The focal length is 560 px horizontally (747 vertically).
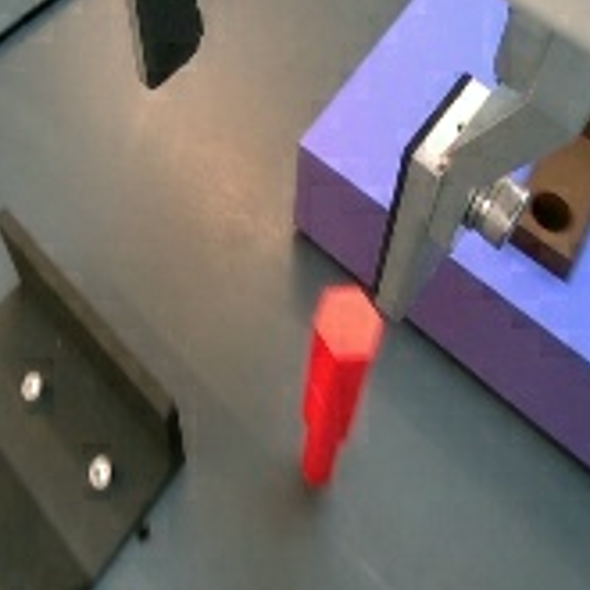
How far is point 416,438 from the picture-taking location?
0.914 feet

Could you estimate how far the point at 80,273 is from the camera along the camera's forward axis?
0.993 ft

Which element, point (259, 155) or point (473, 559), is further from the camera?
point (259, 155)

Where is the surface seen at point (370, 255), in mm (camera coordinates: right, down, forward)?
(38, -16, 294)

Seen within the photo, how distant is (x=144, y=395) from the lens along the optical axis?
0.225 metres

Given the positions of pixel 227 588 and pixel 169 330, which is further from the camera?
pixel 169 330

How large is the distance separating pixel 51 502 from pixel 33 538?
18 mm

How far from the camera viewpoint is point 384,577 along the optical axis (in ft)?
0.821

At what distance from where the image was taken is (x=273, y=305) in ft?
0.995

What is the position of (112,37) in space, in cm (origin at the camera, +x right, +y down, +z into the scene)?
(-13.1, -13.9, 38.6)

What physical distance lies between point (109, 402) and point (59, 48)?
0.219 metres

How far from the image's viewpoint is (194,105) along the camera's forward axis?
1.192 feet

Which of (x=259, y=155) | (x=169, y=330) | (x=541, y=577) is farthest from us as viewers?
(x=259, y=155)

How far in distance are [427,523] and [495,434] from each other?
51 mm

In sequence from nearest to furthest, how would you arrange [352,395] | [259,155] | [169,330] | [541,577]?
[352,395], [541,577], [169,330], [259,155]

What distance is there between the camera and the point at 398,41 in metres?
0.321

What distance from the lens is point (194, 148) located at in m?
0.347

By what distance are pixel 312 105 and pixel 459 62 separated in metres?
0.097

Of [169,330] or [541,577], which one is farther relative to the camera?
[169,330]

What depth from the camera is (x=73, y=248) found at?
309mm

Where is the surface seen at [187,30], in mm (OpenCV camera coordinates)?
(-33, -62, 169)

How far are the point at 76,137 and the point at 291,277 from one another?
0.513ft

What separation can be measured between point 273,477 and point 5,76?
10.92 inches
